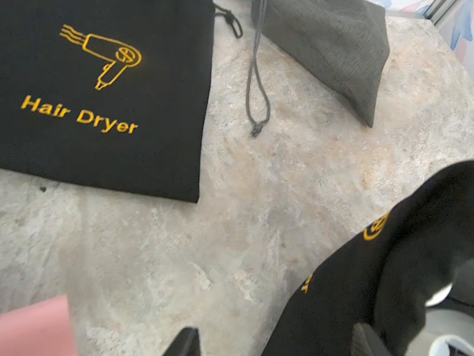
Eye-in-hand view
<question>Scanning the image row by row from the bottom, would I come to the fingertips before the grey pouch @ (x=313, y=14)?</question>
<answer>yes</answer>
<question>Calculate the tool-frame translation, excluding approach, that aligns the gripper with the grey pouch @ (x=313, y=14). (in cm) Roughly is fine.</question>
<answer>right: 4 cm, then up: 6 cm</answer>
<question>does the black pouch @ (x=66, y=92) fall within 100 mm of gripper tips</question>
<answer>no</answer>
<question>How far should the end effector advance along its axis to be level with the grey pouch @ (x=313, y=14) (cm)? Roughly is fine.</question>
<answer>32 cm</answer>
